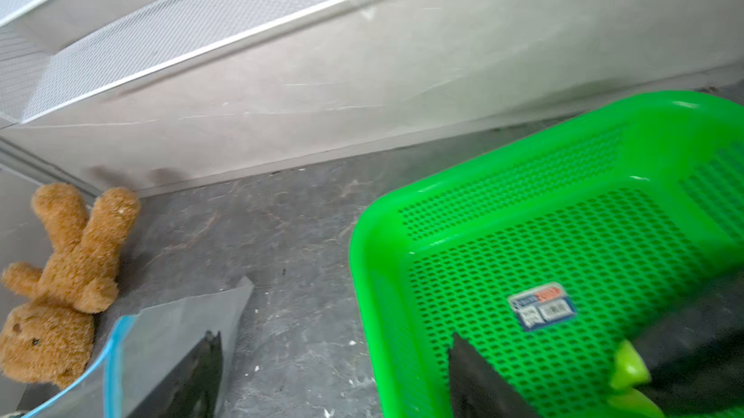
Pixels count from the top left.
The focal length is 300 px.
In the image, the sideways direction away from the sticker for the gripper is left.
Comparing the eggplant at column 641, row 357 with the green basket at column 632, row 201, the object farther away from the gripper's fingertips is the green basket.
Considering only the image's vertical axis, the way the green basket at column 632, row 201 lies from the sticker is up.
